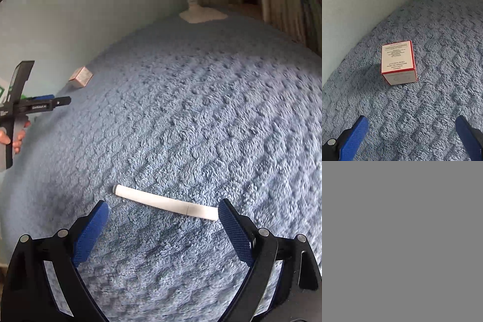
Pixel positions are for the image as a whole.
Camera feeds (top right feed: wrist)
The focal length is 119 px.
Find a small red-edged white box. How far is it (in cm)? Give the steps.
Location: (399, 62)
Edge pixels: (381, 66), (414, 61)
Span in the image = sqrt((414 - 381)^2 + (66 - 61)^2) = 33 px
Physical span ≈ 4.2 cm
Depth = focal length * physical span / span in the image = 119 * 4.2 / 33 = 15.1 cm
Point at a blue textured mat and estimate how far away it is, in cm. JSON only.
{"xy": [478, 75], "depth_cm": 16.4}
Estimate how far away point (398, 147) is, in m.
0.154
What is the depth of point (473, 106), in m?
0.151
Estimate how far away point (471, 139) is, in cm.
7.6
